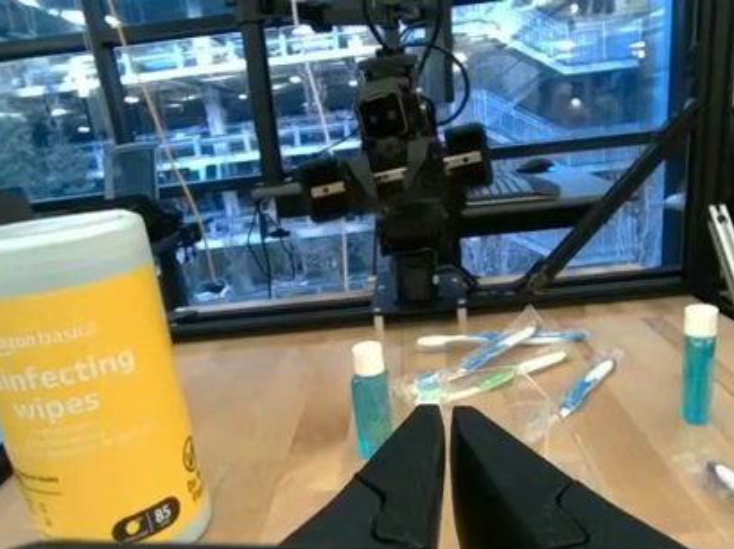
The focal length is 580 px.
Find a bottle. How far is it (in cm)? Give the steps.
Location: (699, 370)
Opposite edges: (698, 424), (702, 306)
Span in the image = sqrt((702 - 698)^2 + (424 - 306)^2) = 118 px
True span: about 9.5 cm
Distance from the camera = focal length * true span / span in the image = 580 * 9.5 / 118 = 46.7 cm
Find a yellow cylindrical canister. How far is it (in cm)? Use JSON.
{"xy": [49, 278], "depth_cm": 29.2}
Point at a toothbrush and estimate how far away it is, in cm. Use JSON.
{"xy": [580, 393], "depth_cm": 51.5}
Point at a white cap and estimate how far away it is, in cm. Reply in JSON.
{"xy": [365, 370], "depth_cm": 42.4}
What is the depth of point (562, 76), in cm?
331.2
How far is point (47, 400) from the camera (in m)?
0.309
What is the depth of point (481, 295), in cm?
76.4
